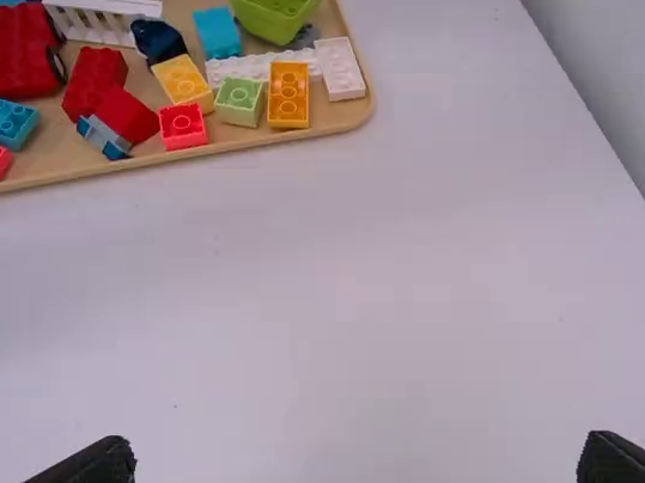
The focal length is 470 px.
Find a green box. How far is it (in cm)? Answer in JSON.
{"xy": [239, 103], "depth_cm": 37.2}
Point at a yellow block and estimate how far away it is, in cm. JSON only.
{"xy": [178, 74], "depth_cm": 37.6}
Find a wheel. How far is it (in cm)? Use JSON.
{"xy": [56, 62], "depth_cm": 38.3}
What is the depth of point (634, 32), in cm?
39.0
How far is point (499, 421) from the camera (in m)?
0.306
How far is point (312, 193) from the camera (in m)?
0.369
